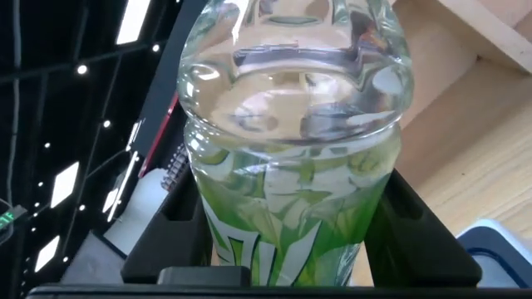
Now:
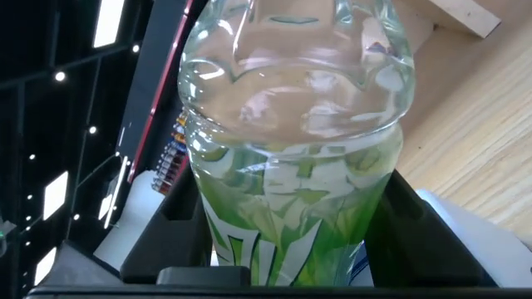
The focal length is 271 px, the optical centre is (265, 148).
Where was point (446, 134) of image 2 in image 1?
[493, 164]
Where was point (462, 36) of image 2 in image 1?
[509, 72]
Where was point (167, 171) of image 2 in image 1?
[178, 171]
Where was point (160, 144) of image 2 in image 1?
[174, 144]
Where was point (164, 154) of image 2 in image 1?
[176, 153]
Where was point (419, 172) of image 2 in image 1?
[462, 198]
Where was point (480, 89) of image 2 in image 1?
[531, 125]
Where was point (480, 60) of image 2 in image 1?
[531, 97]
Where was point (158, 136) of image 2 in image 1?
[173, 135]
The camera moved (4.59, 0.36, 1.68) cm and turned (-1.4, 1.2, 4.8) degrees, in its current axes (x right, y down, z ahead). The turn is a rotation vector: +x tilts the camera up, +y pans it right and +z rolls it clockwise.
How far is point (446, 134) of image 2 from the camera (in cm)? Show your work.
Same point in image 1: (493, 164)
Lens distortion: small
Corrected for the turn = (493, 164) rotated by (1.4, -1.2, -4.8) degrees = (484, 139)
Disparity in x = 484 - 446 = 38 px
Pixels from centre = 484 - 265 = 219 px
Depth = (focal length · move right - pixels from centre · move ahead) / disparity = (271 · 4.59 - 219 · 1.68) / 38 = (1243.89 - 367.92) / 38 = 875.97 / 38 = 23.1 cm
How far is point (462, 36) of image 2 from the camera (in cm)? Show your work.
Same point in image 1: (509, 72)
Lens distortion: small
Corrected for the turn = (509, 72) rotated by (1.4, -1.2, -4.8) degrees = (493, 46)
Disparity in x = 493 - 462 = 31 px
Pixels from centre = 493 - 265 = 228 px
Depth = (focal length · move right - pixels from centre · move ahead) / disparity = (271 · 4.59 - 228 · 1.68) / 31 = (1243.89 - 383.04) / 31 = 860.85 / 31 = 27.8 cm
